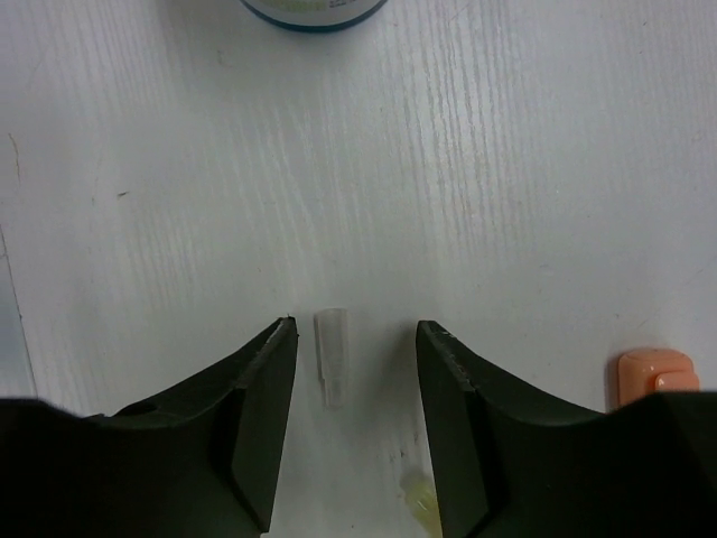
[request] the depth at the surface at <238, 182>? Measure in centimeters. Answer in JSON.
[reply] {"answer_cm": 14.7}
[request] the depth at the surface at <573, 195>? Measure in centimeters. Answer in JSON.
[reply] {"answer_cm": 15.3}
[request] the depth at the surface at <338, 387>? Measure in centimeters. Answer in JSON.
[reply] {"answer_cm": 15.3}
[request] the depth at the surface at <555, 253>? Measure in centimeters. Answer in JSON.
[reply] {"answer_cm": 15.4}
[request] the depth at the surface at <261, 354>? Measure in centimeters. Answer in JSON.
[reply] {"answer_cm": 10.9}
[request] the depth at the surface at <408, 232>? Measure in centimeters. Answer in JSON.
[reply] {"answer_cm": 15.1}
